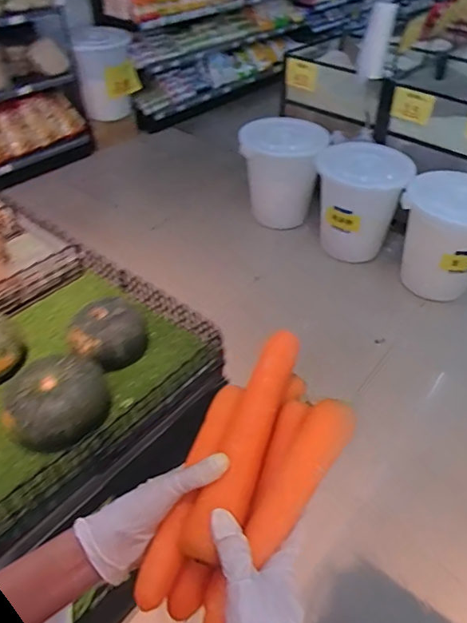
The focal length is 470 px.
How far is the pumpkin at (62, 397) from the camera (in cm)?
90.2
